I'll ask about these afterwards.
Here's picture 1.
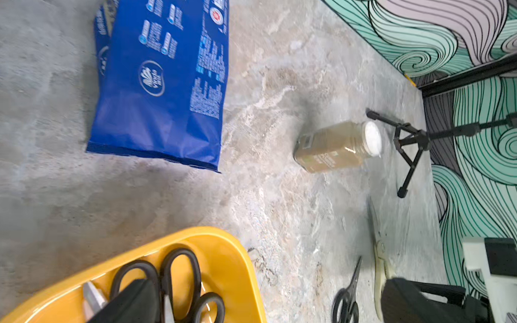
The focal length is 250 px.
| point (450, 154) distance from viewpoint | 0.74 m. |
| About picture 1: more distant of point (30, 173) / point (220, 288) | Point (220, 288). |
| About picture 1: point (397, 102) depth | 0.63 m. |
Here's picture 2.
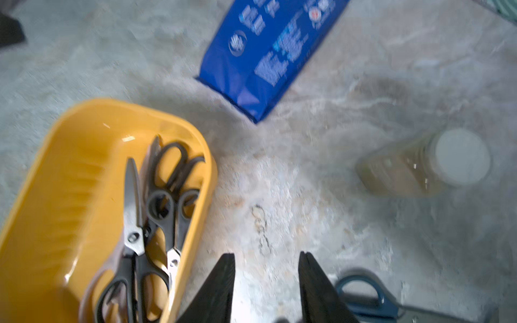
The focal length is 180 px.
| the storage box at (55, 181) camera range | 0.18 m. |
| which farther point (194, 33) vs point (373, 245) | Point (194, 33). |
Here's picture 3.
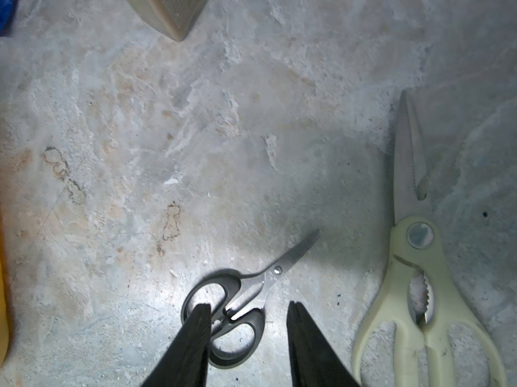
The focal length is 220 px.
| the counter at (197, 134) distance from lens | 0.16 m. |
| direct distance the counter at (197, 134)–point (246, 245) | 0.09 m. |
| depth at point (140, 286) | 0.16 m. |
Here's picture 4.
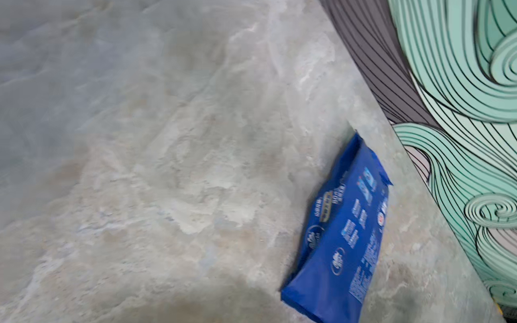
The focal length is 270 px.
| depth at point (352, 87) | 0.41 m. |
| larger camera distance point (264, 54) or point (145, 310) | Point (264, 54). |
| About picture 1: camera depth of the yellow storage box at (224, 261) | 0.22 m. |
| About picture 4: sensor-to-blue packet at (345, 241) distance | 0.28 m. |
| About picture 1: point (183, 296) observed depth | 0.23 m. |
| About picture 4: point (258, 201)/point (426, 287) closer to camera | Point (258, 201). |
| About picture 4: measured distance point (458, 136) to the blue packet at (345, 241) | 0.34 m. |
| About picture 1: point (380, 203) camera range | 0.49 m. |
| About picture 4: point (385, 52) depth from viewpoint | 0.43 m. |
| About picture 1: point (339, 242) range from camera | 0.39 m. |
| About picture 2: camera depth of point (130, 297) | 0.18 m. |
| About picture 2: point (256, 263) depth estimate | 0.21 m. |
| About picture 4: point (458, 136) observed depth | 0.45 m. |
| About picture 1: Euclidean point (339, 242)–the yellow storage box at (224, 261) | 0.24 m. |
